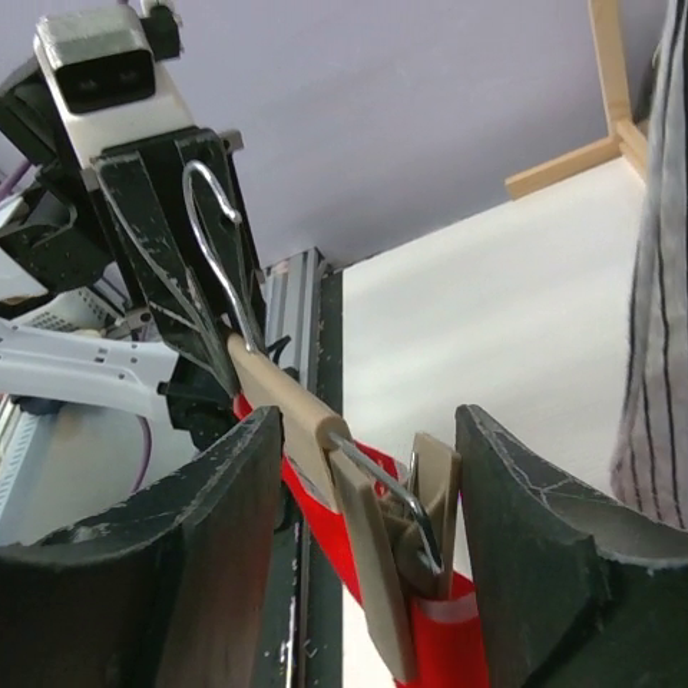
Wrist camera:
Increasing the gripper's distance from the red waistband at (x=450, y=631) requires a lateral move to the left.
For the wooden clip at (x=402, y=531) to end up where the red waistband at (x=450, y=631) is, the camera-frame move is 10 mm right, 18 mm down and 10 mm back.
